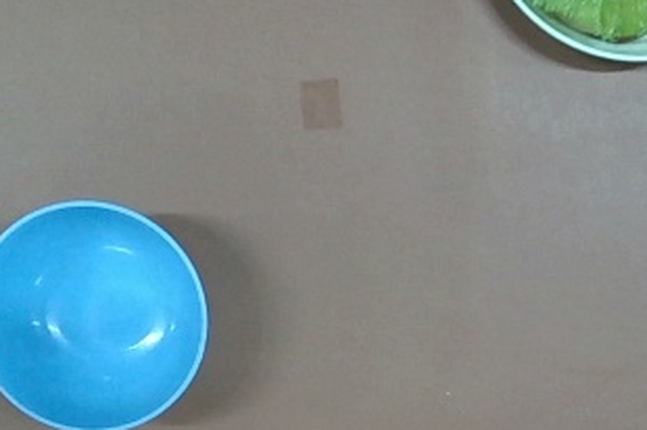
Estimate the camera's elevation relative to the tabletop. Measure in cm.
51.8cm
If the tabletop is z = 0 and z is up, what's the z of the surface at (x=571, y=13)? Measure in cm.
3.6cm
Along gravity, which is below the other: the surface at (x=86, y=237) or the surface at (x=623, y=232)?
the surface at (x=623, y=232)
